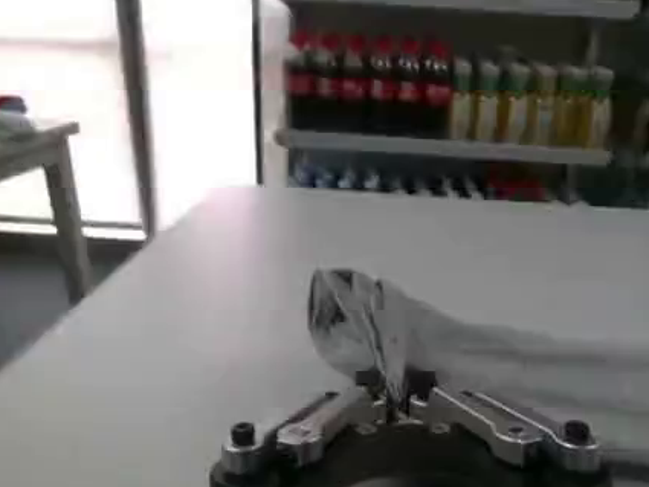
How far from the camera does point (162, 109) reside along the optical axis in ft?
6.658

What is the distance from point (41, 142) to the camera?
93.6 cm

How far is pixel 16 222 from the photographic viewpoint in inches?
90.67

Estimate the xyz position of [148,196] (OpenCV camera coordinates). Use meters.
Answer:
(-0.711, -0.192, 2.118)

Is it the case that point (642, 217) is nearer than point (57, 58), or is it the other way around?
point (642, 217)

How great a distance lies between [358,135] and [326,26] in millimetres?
484

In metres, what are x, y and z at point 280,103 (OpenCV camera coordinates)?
(-0.117, -0.380, 1.388)

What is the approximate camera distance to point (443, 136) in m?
1.319

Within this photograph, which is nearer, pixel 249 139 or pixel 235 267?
pixel 235 267

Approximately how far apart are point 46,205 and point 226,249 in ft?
6.910

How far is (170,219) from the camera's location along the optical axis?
2.182 metres

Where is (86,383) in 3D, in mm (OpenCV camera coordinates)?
(-132, 78, 288)

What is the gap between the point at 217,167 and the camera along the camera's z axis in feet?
6.783

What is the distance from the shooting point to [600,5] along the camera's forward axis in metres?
1.171

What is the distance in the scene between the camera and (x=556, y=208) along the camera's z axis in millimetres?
587

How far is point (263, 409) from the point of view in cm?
26.7

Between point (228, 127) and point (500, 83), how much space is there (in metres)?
1.096

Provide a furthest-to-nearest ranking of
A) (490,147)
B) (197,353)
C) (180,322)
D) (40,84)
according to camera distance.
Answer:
(40,84), (490,147), (180,322), (197,353)

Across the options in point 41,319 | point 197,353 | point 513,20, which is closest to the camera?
point 197,353

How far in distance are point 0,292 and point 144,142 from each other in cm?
78.8

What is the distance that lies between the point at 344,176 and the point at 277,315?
1.115m

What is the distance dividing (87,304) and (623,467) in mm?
347

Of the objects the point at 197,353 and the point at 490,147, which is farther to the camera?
the point at 490,147
